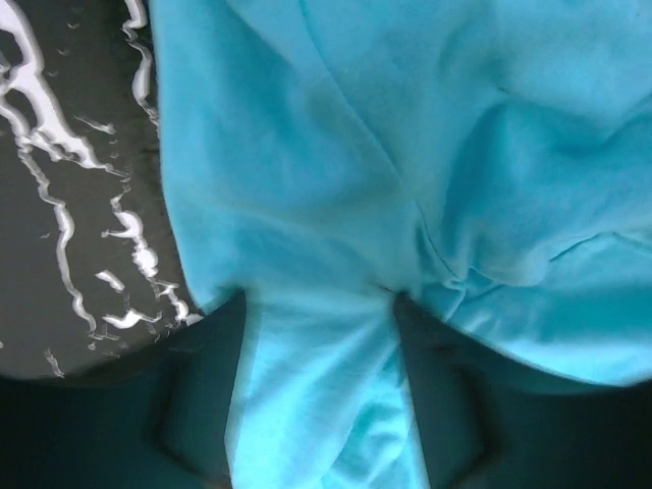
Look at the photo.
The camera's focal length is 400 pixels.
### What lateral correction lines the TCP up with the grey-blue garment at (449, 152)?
right 1.6 in

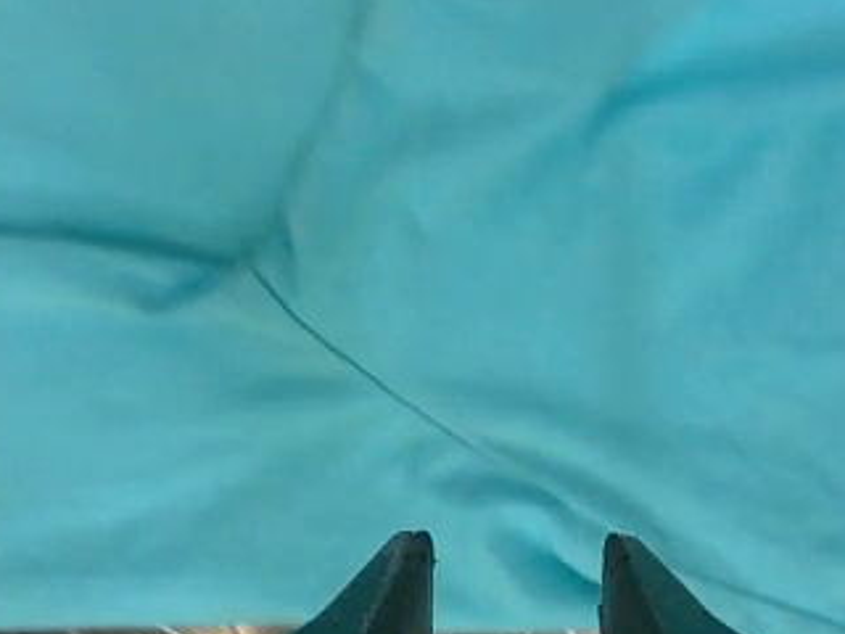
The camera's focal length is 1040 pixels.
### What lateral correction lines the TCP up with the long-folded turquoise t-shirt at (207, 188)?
left 2.7 in

